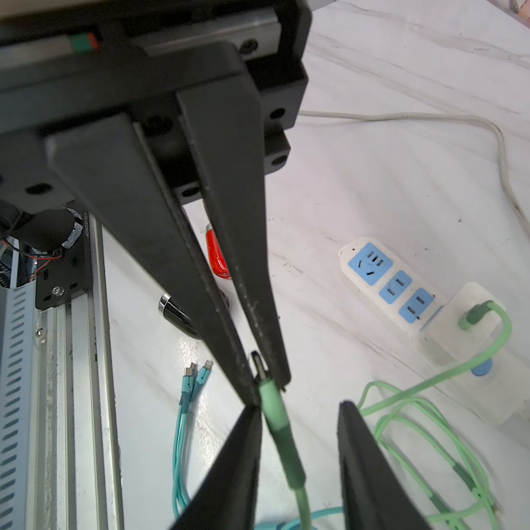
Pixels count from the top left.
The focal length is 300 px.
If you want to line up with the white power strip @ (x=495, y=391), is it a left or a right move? Right, I think.
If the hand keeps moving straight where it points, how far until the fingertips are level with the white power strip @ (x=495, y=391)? 106 millimeters forward.
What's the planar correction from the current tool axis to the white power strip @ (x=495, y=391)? You'd move 157 millimeters right and 111 millimeters down.
